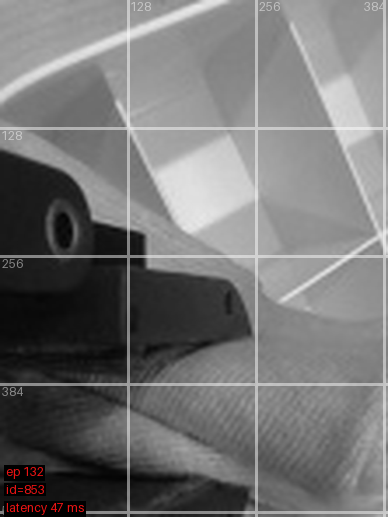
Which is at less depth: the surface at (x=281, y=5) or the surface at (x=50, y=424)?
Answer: The surface at (x=50, y=424)
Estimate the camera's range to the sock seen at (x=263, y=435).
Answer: 8 cm
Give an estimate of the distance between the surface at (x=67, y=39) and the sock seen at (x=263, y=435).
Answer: 20 cm
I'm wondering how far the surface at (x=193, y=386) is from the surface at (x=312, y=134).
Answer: 17 cm
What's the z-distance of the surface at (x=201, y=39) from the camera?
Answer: 23 cm
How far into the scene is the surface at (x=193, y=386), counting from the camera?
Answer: 9 cm
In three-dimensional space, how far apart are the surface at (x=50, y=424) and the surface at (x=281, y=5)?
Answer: 18 cm
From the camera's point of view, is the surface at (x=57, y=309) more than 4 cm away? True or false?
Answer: True
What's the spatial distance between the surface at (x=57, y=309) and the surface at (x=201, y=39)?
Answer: 17 cm
